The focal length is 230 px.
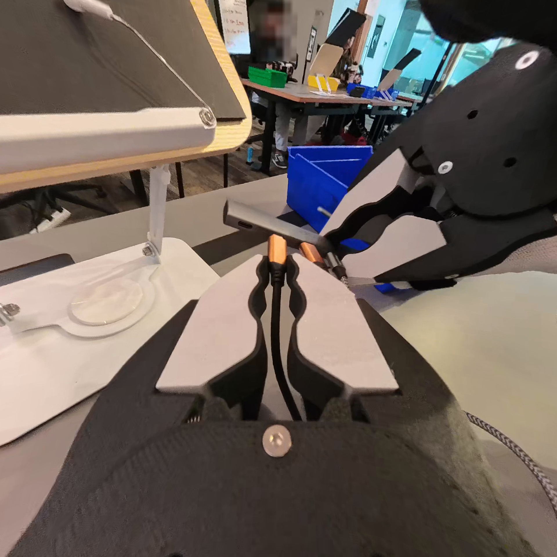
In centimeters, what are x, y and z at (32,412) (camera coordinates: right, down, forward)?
(-18.1, 9.8, 17.2)

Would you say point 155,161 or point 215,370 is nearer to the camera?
point 215,370

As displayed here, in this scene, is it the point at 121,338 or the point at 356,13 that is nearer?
the point at 121,338

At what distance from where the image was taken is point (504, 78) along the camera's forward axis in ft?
0.316

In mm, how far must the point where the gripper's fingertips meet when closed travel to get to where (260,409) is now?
136

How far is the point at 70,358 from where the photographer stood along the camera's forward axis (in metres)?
0.202

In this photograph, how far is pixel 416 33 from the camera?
4625 mm

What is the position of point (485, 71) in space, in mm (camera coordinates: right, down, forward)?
(90, -90, 102)

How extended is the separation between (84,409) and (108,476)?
0.192 m

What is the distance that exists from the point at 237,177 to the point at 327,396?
2.514 m

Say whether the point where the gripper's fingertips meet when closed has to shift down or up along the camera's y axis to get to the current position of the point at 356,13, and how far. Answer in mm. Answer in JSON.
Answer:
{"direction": "up", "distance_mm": 1978}

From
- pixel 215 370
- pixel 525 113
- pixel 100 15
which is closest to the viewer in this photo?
pixel 215 370

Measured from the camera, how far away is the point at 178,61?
0.582 ft

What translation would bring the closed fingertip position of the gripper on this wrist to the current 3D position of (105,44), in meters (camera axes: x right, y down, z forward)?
(-0.108, -0.135, 0.003)

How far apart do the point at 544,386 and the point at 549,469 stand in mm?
94

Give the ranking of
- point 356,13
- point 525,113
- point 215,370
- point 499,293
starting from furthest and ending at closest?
point 356,13 → point 499,293 → point 525,113 → point 215,370

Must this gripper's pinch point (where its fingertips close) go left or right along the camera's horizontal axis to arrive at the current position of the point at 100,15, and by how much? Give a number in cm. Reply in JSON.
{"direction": "left", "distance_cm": 10.5}

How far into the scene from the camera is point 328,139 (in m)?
2.861

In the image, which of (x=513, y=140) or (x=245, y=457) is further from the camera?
(x=513, y=140)

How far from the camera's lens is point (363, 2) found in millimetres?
3108

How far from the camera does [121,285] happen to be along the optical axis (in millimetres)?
257

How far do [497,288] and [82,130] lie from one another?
1.711ft

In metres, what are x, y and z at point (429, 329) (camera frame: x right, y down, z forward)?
(0.188, 0.064, 0.290)

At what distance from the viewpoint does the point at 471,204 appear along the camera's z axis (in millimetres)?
100

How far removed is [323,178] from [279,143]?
257.1cm

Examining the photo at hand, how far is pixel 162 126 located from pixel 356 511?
189mm

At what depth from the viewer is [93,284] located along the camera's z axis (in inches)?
9.94
